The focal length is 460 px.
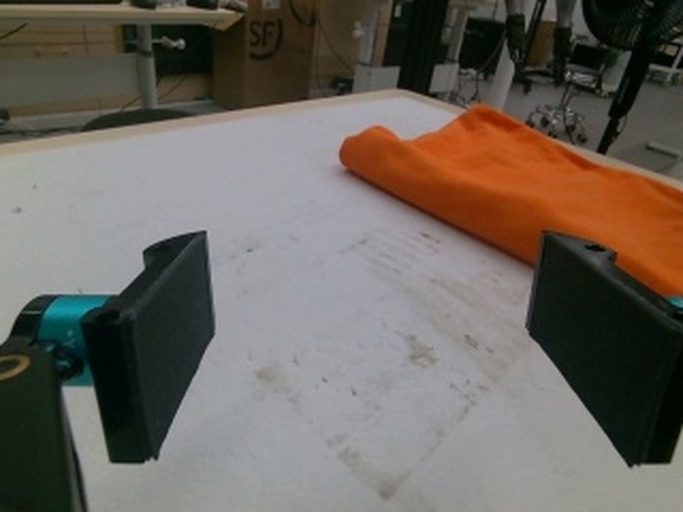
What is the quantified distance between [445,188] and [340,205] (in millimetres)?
78

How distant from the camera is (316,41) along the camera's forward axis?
2.667 meters

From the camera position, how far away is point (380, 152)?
0.376 m

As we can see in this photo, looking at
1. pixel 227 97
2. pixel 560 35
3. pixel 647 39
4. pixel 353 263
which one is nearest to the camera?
pixel 353 263

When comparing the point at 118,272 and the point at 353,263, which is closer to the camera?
the point at 118,272

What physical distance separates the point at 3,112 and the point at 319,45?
1642 millimetres

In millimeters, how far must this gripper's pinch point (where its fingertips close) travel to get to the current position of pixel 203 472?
102

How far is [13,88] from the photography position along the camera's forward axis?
4.910 ft

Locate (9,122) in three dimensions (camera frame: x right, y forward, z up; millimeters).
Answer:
(-1472, 2006, 592)

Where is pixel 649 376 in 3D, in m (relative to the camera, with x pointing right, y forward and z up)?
(0.048, 0.072, -0.019)

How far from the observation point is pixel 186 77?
251.1 cm

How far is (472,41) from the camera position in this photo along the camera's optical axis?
3276 mm

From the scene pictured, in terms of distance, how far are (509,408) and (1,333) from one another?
0.229m

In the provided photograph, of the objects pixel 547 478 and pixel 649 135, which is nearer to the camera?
pixel 547 478

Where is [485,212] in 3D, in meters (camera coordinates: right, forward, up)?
(0.100, 0.324, 0.030)

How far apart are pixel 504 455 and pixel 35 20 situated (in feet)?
5.082

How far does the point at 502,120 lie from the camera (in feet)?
1.590

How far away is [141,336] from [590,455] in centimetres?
19.4

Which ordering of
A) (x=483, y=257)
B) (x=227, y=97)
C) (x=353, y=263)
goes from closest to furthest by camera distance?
(x=353, y=263) → (x=483, y=257) → (x=227, y=97)

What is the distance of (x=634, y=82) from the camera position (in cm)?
151.7

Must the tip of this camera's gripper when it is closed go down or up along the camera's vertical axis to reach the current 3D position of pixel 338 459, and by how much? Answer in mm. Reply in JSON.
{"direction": "down", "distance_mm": 70}

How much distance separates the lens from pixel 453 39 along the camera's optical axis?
8.323 feet

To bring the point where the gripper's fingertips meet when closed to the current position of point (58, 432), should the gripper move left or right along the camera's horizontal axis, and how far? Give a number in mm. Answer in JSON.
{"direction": "left", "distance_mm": 39}

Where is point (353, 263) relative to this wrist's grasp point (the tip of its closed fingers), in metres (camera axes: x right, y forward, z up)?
(0.000, 0.174, 0.003)

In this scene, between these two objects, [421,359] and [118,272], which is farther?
[118,272]

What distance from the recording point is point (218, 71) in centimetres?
255.9

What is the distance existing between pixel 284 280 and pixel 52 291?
4.67 inches
